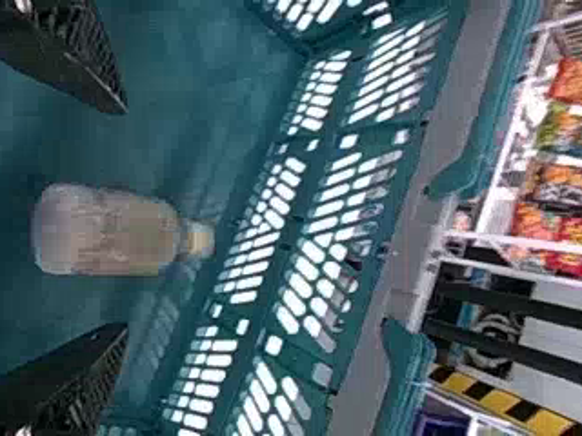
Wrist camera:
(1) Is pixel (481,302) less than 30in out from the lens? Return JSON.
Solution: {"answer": false}
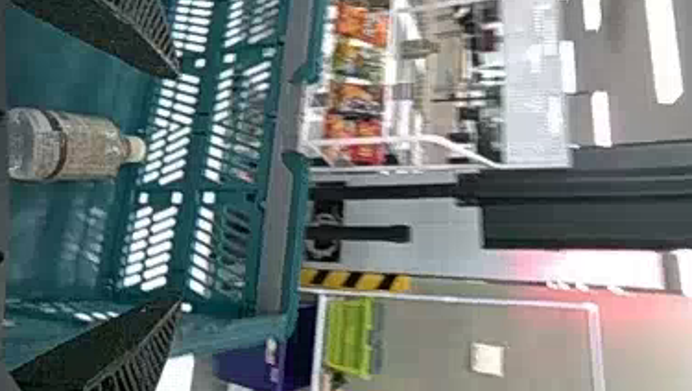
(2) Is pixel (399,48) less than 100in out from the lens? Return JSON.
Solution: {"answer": true}
